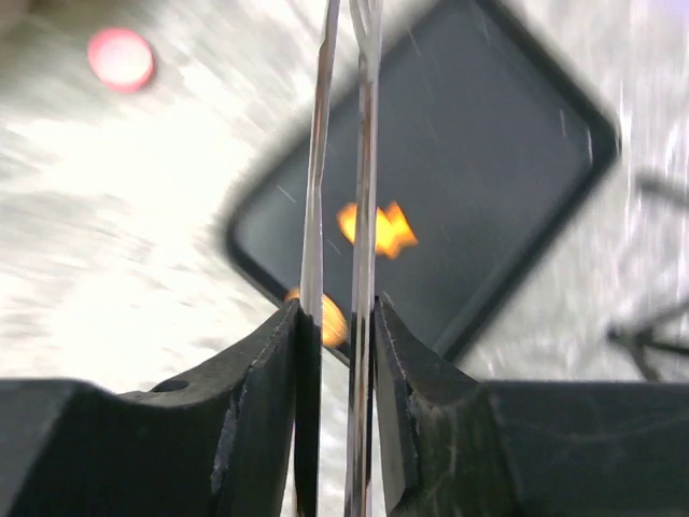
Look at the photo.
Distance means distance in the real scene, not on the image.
How far is it from the spot at (593, 232) over to the spot at (665, 369)? Tell me briefly.
approx 0.171m
How far is it from the spot at (216, 294) over to the spot at (215, 154)? Tell me briefly.
0.115m
Estimate how far from the lens the spot at (115, 84) is. Tell me briefly.
It's roughly 0.332m from the lens.
Which is nearer to us in this shot, the spot at (215, 154) or the spot at (593, 232)? Tell me briefly.
The spot at (215, 154).
Which of the two, the spot at (216, 294) or the spot at (665, 369), is further from the camera? Tell me briefly.
The spot at (665, 369) lies farther out.
Camera-to-spot at (418, 264) range? Tell me briefly.
0.384m.
